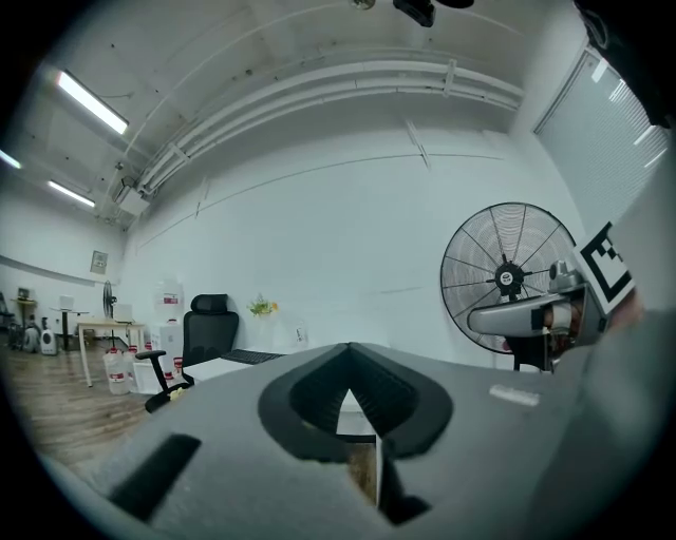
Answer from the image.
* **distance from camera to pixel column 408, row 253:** 97.7 cm
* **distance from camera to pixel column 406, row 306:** 92.0 cm
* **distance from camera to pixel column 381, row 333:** 91.4 cm
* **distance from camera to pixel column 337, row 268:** 104.0 cm
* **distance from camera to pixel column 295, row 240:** 113.8 cm
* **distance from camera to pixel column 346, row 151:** 123.1 cm
